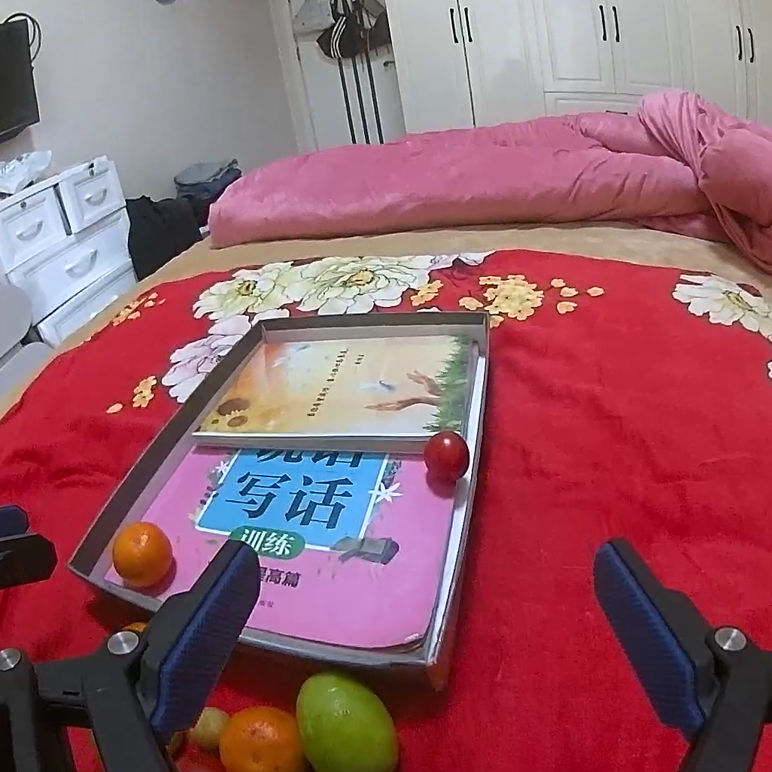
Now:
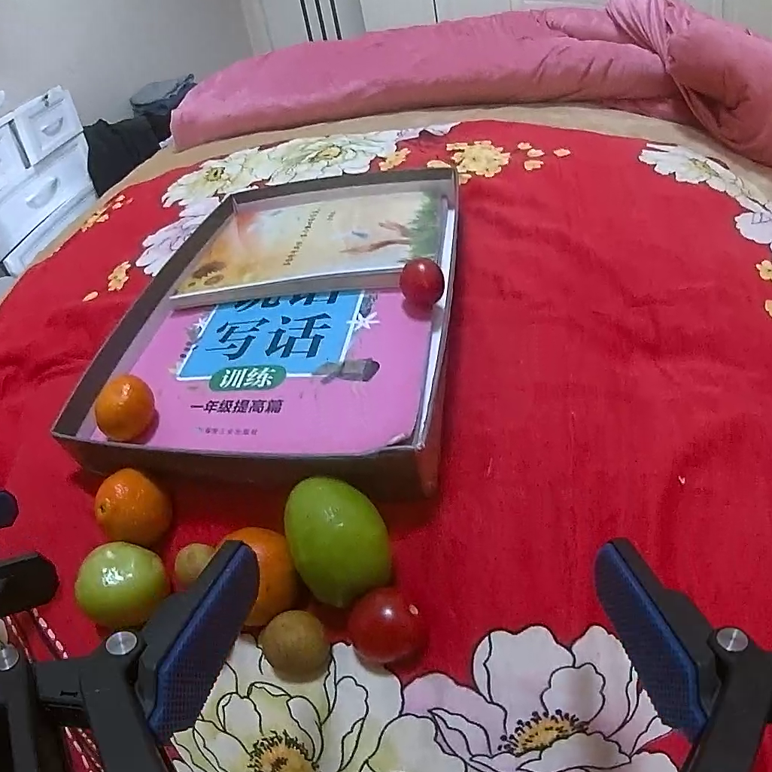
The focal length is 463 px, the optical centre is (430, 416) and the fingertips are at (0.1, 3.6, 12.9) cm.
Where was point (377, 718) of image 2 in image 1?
out of view
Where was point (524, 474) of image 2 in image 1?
[535, 680]
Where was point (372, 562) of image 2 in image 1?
[379, 762]
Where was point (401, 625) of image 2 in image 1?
out of view
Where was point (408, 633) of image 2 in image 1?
out of view
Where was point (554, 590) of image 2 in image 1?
out of view
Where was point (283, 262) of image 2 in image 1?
[308, 411]
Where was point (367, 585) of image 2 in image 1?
out of view
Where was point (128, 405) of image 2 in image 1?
[145, 556]
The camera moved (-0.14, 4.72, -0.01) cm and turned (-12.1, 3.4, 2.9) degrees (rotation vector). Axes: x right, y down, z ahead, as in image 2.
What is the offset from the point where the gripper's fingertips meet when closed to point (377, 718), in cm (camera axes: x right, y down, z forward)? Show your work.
Same point in image 1: out of view, so can't triangulate
Estimated depth ≈ 14.3 cm
Right of the camera ≈ -1.9 cm
Down from the camera ≈ 11.1 cm
From the fingertips = (right, down, depth) − fingertips = (-1.9, 11.1, 14.3) − (0.1, 3.6, 12.9) = (-2.0, 7.5, 1.4) cm
Is that point where the fingertips would close? no
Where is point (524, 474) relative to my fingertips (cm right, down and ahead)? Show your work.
Same point in image 1: (535, 680)
Lens distortion: too large to triangulate
Estimated depth ≈ 19.6 cm
Right of the camera = (x − centre x) × depth ÷ focal length = (524 − 430) × 19.6 ÷ 463 = 4.0 cm
Down from the camera = (y − centre y) × depth ÷ focal length = (474 − 416) × 19.6 ÷ 463 = 2.5 cm
From the fingertips = (right, down, depth) − fingertips = (4.0, 2.5, 19.6) − (0.1, 3.6, 12.9) = (3.9, -1.1, 6.7) cm
Is that point where the fingertips would close? no
